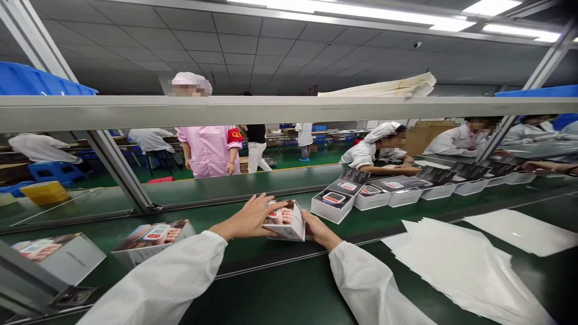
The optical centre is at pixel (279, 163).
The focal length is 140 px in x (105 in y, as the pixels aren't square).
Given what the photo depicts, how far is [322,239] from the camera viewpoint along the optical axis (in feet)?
1.233

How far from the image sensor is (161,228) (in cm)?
37.0

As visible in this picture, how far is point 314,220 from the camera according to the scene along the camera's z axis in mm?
396

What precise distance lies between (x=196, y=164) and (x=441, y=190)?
156.2 cm

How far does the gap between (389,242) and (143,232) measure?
0.684 m

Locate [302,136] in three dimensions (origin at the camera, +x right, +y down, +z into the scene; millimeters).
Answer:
(513, -804, 3162)

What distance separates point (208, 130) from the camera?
106.4cm

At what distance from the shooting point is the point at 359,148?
1.101m

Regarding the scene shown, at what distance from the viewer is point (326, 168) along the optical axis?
128.4 cm

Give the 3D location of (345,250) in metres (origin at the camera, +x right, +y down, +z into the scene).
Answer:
(0.153, 0.269, 0.327)

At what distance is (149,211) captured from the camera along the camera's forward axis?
2.031ft

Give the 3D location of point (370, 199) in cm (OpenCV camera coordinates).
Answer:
(36.7, 19.6, 57.6)

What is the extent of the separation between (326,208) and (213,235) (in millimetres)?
383

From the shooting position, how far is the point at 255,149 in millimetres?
2039

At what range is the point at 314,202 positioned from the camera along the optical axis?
54.2 centimetres
